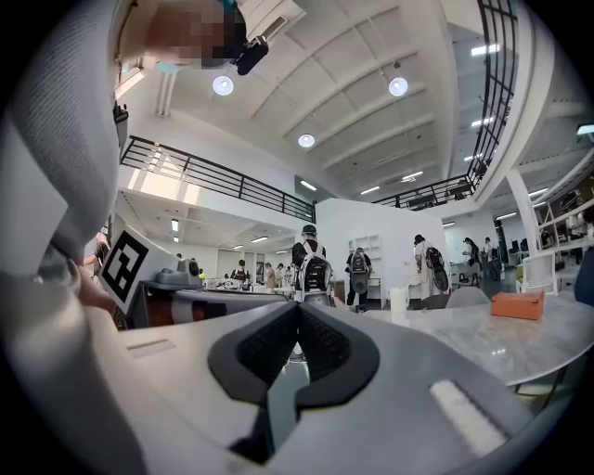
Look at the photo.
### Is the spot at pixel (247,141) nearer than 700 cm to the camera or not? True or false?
True.

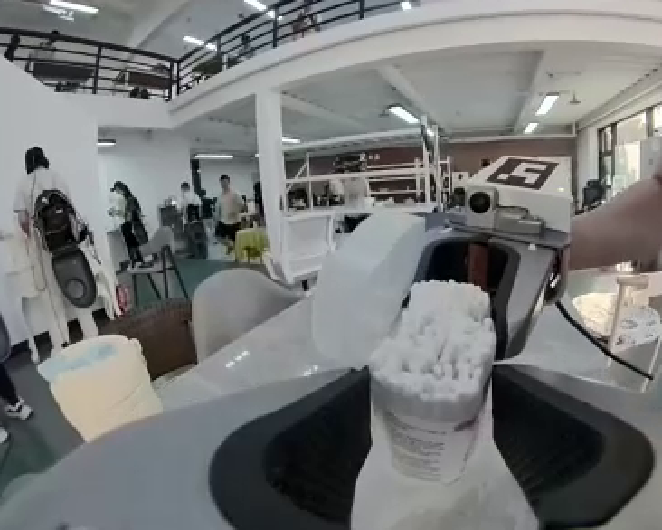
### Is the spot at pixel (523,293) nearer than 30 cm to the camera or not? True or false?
True.

